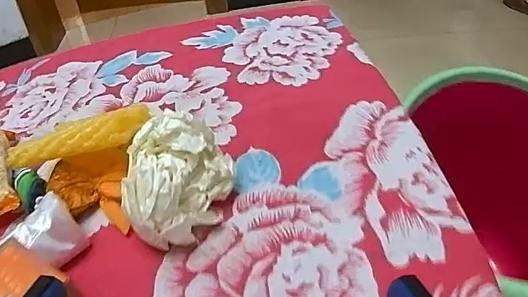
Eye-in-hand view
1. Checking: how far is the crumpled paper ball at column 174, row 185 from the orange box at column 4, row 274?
9.2 cm
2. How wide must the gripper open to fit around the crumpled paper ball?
6.1 cm
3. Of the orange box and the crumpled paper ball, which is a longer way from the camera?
the crumpled paper ball
